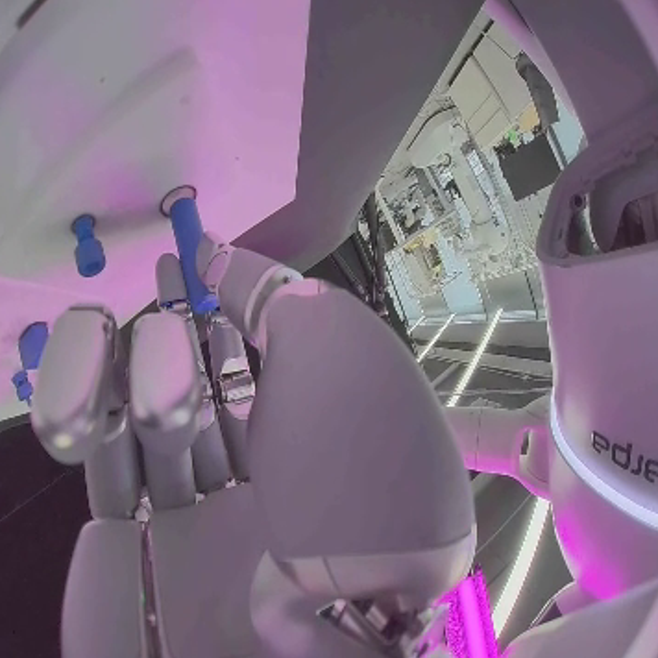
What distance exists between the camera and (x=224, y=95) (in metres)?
0.081

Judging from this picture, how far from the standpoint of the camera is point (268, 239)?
0.280 m

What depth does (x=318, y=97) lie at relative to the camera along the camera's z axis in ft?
0.406

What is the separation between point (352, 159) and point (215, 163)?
0.162 metres

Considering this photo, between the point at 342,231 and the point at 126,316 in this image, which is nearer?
the point at 126,316

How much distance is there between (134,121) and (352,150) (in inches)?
7.76

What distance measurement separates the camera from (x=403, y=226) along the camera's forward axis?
3242 mm

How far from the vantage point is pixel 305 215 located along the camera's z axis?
29.2cm

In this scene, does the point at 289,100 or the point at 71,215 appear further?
the point at 289,100

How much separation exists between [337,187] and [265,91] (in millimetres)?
192

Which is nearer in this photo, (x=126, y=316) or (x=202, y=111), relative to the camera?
(x=202, y=111)

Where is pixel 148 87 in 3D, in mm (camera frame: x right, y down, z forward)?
(-57, -67, 54)

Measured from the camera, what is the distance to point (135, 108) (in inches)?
2.17

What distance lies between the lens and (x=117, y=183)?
0.236 feet

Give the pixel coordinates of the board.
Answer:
(122, 56)

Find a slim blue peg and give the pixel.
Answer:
(187,252)

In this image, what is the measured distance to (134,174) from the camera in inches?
3.00

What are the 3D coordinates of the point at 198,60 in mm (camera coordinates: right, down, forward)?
(-41, -77, 60)

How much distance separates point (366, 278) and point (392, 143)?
1.671 ft
